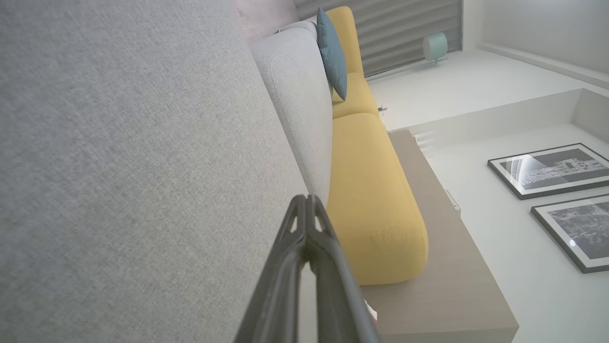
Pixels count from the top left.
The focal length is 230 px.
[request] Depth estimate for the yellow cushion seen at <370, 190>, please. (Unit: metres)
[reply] 0.947 metres
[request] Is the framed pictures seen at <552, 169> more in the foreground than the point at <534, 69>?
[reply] Yep
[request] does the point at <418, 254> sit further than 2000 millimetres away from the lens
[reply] Nope
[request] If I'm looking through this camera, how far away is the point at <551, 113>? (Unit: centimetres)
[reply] 171.3 centimetres
